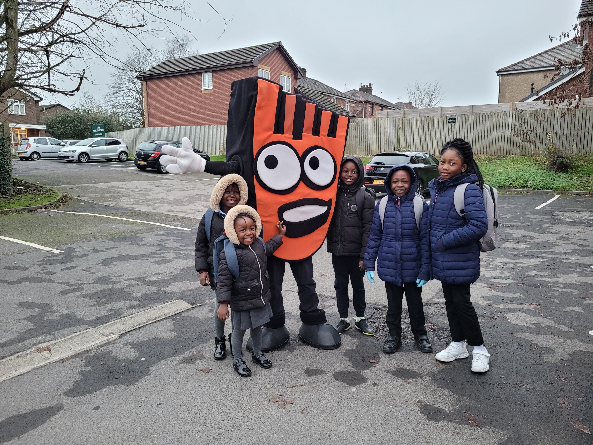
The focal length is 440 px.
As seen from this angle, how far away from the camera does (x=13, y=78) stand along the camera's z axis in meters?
11.4

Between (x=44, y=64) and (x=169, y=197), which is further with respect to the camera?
(x=169, y=197)

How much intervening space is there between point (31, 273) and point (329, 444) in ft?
16.8

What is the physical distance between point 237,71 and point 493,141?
16.1m

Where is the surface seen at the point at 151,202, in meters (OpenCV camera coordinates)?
(-4.31, -0.58, 13.06)

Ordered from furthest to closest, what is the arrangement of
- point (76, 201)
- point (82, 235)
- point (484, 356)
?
point (76, 201)
point (82, 235)
point (484, 356)

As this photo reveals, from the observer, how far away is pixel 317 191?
147 inches

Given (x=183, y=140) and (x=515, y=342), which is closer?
(x=183, y=140)

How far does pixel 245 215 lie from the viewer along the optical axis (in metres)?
3.27

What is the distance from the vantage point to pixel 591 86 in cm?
1914

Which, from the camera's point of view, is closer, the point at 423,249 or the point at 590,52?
the point at 423,249

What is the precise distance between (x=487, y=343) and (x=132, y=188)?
47.0 ft

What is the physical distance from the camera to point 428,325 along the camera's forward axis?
424 cm

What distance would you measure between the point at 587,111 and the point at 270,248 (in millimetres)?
20077

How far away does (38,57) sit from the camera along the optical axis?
9.80m

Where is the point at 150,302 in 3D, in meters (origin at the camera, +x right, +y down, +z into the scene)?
(-1.62, 0.88, 4.86)

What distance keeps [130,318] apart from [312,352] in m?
1.90

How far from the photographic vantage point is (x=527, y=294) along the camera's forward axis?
16.7ft

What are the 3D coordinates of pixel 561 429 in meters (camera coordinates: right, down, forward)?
(1.55, 1.21, 2.56)

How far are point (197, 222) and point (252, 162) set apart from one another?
273 inches

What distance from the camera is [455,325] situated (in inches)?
138

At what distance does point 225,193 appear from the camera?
3.45 meters

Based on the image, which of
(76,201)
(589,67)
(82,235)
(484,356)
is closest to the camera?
(484,356)
